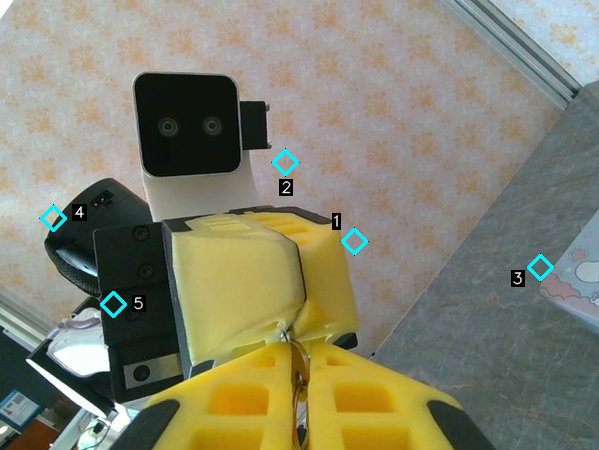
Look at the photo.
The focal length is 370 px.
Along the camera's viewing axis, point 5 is 14 cm out.
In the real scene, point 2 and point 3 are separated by 46 cm, point to point.
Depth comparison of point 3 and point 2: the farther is point 2.
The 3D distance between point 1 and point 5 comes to 63 cm.
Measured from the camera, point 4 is 72 cm away.
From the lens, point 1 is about 75 cm away.
